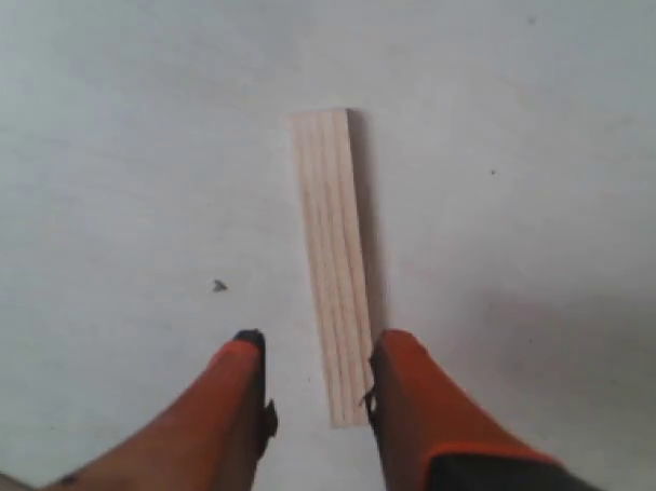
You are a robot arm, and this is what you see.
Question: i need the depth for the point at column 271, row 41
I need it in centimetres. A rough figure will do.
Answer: About 15 centimetres.

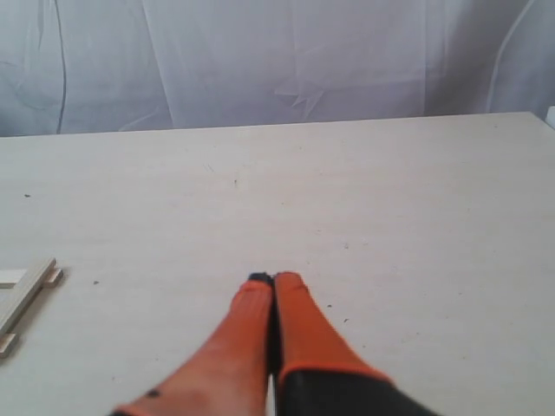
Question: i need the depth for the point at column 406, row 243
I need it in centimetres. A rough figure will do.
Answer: About 42 centimetres.

